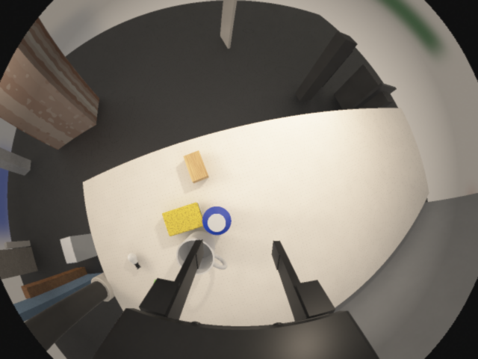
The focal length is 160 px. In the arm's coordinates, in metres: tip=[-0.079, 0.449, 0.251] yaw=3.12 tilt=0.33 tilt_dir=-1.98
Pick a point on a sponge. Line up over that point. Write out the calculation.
Sponge: pixel (183, 219)
Where the gripper would land: (227, 228)
Error right in the image ≈ -0.103 m
Error up in the image ≈ 0.009 m
Image right, in the arm's axes = (cos(yaw), sin(yaw)) = (cos(3.12), sin(3.12)) = (-1.000, 0.022)
Image up, in the arm's axes = (-sin(yaw), cos(yaw)) = (-0.022, -1.000)
Move = error right · image right + error up · image up = -0.103 · (-1.000, 0.022) + 0.009 · (-0.022, -1.000) = (0.103, -0.011) m
New position = tip + move = (-0.079, 0.449) + (0.103, -0.011) = (0.024, 0.438) m
Distance to move = √(0.103² + (-0.011)²) = 0.104 m
Lined up already (within 0.02 m)? 0.104 ≥ 0.02, so no
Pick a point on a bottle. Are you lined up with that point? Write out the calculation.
Bottle: pixel (216, 221)
Where the gripper would land: (227, 228)
Error right in the image ≈ -0.020 m
Error up in the image ≈ 0.019 m
Image right, in the arm's axes = (cos(yaw), sin(yaw)) = (cos(3.12), sin(3.12)) = (-1.000, 0.022)
Image up, in the arm's axes = (-sin(yaw), cos(yaw)) = (-0.022, -1.000)
Move = error right · image right + error up · image up = -0.020 · (-1.000, 0.022) + 0.019 · (-0.022, -1.000) = (0.020, -0.019) m
New position = tip + move = (-0.079, 0.449) + (0.020, -0.019) = (-0.059, 0.430) m
Distance to move = √(0.020² + (-0.019)²) = 0.028 m
Lined up (within 0.02 m)? 0.028 ≥ 0.02, so no
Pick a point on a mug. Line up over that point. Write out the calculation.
Mug: pixel (207, 252)
Where the gripper would land: (227, 228)
Error right in the image ≈ -0.045 m
Error up in the image ≈ -0.078 m
Image right, in the arm's axes = (cos(yaw), sin(yaw)) = (cos(3.12), sin(3.12)) = (-1.000, 0.022)
Image up, in the arm's axes = (-sin(yaw), cos(yaw)) = (-0.022, -1.000)
Move = error right · image right + error up · image up = -0.045 · (-1.000, 0.022) + (-0.078) · (-0.022, -1.000) = (0.047, 0.077) m
New position = tip + move = (-0.079, 0.449) + (0.047, 0.077) = (-0.032, 0.526) m
Distance to move = √(0.047² + 0.077²) = 0.090 m
Lined up already (within 0.02 m)? 0.090 ≥ 0.02, so no
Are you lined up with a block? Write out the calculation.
Block: pixel (196, 167)
Where the gripper would land: (227, 228)
Error right in the image ≈ -0.079 m
Error up in the image ≈ 0.141 m
Image right, in the arm's axes = (cos(yaw), sin(yaw)) = (cos(3.12), sin(3.12)) = (-1.000, 0.022)
Image up, in the arm's axes = (-sin(yaw), cos(yaw)) = (-0.022, -1.000)
Move = error right · image right + error up · image up = -0.079 · (-1.000, 0.022) + 0.141 · (-0.022, -1.000) = (0.076, -0.143) m
New position = tip + move = (-0.079, 0.449) + (0.076, -0.143) = (-0.003, 0.306) m
Distance to move = √(0.076² + (-0.143)²) = 0.162 m
Lined up (within 0.02 m)? 0.162 ≥ 0.02, so no
